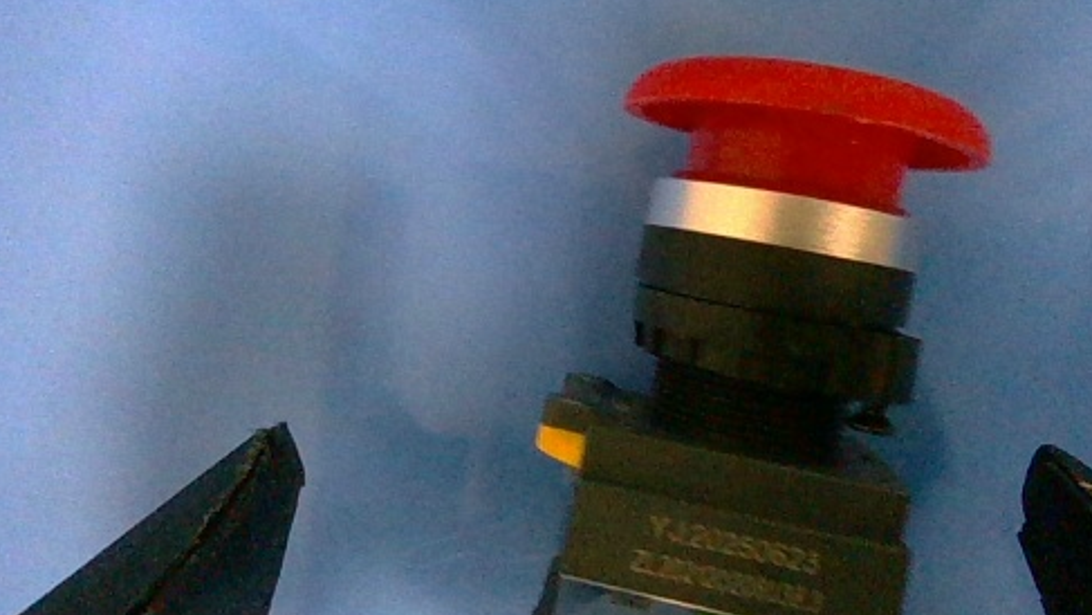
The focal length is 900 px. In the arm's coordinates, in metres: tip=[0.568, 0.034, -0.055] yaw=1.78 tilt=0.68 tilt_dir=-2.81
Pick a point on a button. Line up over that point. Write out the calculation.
Button: pixel (770, 373)
Spot straight below the gripper: (642, 438)
Gap right in the image ~ 0.012 m
Gap up in the image ~ 0.008 m
Image right, in the arm's axes = (cos(yaw), sin(yaw)) = (cos(1.78), sin(1.78)) = (-0.208, 0.978)
Image up, in the arm's axes = (-sin(yaw), cos(yaw)) = (-0.978, -0.208)
Move = gap right * image right + gap up * image up = 0.012 * (-0.208, 0.978) + 0.008 * (-0.978, -0.208) = (-0.010, 0.010) m
Target = tip + move = (0.568, 0.034) + (-0.010, 0.010) = (0.558, 0.044) m
Distance to move = sqrt((-0.010)**2 + 0.010**2) = 0.014 m
Lined up before moving (within 0.02 m)? 0.014 < 0.02, so yes
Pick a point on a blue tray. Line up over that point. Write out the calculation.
Blue tray: pixel (184, 144)
Spot straight below the gripper: (642, 438)
Gap right in the image ~ -0.065 m
Gap up in the image ~ 0.039 m
Image right, in the arm's axes = (cos(yaw), sin(yaw)) = (cos(1.78), sin(1.78)) = (-0.208, 0.978)
Image up, in the arm's axes = (-sin(yaw), cos(yaw)) = (-0.978, -0.208)
Move = gap right * image right + gap up * image up = -0.065 * (-0.208, 0.978) + 0.039 * (-0.978, -0.208) = (-0.025, -0.072) m
Target = tip + move = (0.568, 0.034) + (-0.025, -0.072) = (0.543, -0.038) m
Distance to move = sqrt((-0.025)**2 + (-0.072)**2) = 0.076 m
Lined up before moving (within 0.02 m)? 0.076 >= 0.02, so no
